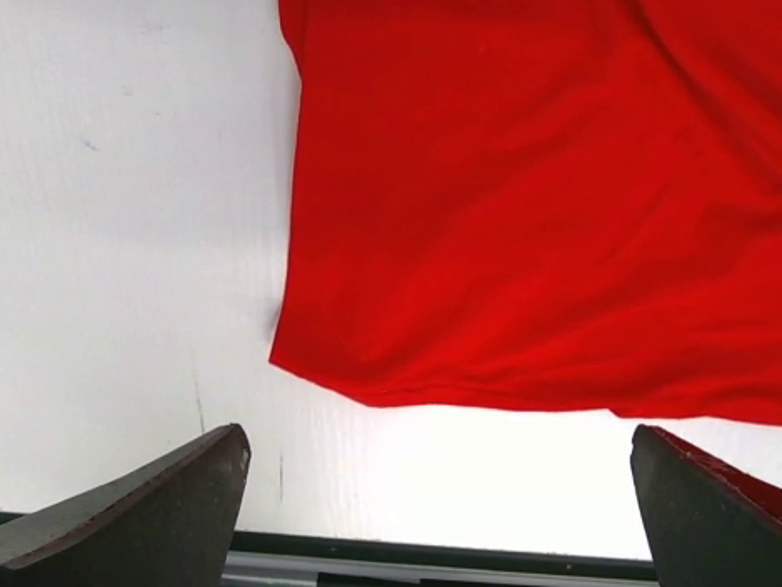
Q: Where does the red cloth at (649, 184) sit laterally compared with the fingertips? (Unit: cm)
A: 8.8 centimeters to the right
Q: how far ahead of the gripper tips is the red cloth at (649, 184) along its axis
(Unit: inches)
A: approximately 5.9 inches
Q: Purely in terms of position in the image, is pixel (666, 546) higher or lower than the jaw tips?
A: lower
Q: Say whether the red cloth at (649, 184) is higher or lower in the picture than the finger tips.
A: higher
